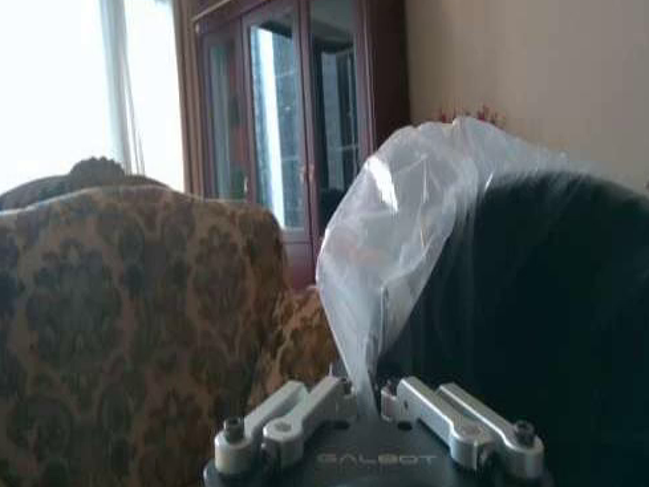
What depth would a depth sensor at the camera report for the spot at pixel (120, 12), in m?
It's 2.98 m away.
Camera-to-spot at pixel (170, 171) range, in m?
I'd say 3.19 m.
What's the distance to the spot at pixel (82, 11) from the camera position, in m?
Roughly 2.88 m from the viewpoint.
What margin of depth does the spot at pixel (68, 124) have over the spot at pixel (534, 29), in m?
It's 0.73 m deeper.
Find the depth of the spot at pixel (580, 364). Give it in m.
It's about 0.24 m away.
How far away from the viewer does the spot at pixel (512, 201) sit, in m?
0.23 m.
